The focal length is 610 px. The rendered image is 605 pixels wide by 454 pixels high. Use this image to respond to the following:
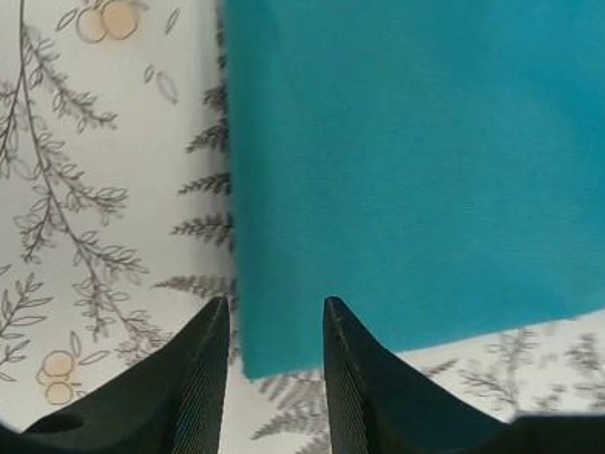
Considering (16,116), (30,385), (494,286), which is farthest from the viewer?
(494,286)

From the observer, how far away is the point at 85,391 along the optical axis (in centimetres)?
19.0

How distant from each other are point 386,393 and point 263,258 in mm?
102

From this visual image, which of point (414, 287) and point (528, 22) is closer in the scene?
point (528, 22)

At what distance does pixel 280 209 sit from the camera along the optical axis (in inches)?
7.18

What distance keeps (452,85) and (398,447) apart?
5.59 inches

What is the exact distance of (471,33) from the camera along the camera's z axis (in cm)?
17.9

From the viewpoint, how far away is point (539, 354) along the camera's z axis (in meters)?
0.233

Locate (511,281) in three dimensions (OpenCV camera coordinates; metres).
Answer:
(0.072, 0.019, 0.211)

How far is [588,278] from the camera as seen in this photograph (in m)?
0.217

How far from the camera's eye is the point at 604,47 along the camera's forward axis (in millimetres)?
189

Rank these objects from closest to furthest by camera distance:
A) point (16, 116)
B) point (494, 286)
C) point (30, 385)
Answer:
1. point (16, 116)
2. point (30, 385)
3. point (494, 286)

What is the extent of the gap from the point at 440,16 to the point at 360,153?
45 mm

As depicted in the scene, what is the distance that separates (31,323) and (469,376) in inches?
6.08

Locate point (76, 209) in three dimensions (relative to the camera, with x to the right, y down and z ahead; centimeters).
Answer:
(-6.6, -0.5, 17.3)

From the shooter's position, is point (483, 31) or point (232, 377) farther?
point (232, 377)

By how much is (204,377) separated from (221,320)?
0.031m

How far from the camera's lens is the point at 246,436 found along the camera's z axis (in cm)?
21.0

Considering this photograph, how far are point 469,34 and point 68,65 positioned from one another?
11.4 centimetres

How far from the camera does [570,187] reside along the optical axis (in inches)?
8.03

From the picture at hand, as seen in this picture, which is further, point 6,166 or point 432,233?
point 432,233

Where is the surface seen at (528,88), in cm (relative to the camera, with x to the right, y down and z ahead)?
(7.0, -4.3, 18.9)

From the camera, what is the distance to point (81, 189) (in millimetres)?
172
